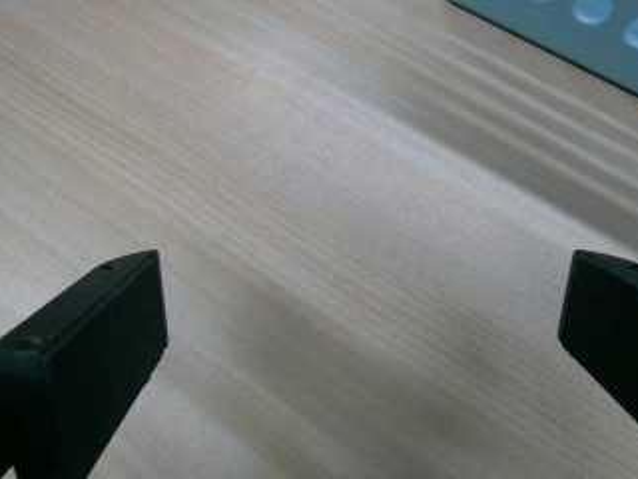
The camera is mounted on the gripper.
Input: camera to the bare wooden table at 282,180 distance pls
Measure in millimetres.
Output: 133
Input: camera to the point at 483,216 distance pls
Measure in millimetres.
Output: 127
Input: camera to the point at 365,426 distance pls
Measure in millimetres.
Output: 116
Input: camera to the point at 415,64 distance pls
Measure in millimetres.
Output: 140
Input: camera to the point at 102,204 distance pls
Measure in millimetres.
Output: 134
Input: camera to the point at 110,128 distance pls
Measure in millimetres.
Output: 140
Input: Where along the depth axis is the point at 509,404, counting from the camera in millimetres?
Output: 115
